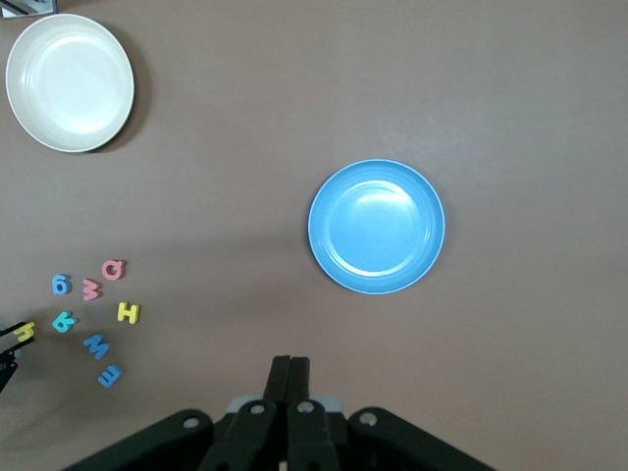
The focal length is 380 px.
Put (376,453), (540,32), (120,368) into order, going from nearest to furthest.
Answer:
(376,453) < (540,32) < (120,368)

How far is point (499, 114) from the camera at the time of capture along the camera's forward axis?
1.786 ft

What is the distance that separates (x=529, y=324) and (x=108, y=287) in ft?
2.201

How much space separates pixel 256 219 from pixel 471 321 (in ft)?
1.203

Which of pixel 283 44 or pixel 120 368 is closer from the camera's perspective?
pixel 283 44

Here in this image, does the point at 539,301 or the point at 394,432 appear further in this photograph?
the point at 539,301

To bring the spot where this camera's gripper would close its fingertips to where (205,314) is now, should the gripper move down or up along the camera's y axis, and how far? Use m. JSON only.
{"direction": "down", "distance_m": 0.065}

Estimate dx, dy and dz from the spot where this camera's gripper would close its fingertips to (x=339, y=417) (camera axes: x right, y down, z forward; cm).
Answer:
(1.8, -0.2, -4.4)

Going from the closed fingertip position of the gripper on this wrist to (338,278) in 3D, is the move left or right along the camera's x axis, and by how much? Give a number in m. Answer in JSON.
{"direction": "right", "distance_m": 0.044}

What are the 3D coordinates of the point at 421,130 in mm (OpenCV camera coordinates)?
(154, -156, 556)

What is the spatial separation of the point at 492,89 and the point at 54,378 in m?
0.846

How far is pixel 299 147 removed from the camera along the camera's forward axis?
57.1 cm

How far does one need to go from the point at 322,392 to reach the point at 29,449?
0.537 meters

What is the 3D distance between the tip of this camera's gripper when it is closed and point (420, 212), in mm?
440

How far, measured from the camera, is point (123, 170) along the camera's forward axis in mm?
596

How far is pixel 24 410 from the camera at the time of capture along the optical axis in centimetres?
66.1

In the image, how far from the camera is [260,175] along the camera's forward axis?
0.580 metres

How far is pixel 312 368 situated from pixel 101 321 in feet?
1.181

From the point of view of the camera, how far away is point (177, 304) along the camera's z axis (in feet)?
2.019

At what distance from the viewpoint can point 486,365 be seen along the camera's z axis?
588mm

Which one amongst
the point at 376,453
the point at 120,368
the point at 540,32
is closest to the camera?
the point at 376,453

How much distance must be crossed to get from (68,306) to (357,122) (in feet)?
1.839

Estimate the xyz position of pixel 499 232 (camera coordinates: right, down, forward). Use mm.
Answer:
(274, -8, 563)

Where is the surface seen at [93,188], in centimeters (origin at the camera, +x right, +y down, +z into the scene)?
(-35.6, -7.7, 60.3)

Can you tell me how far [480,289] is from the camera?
0.575m

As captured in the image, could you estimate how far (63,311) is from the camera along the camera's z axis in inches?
24.88

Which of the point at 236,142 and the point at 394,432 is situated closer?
the point at 394,432
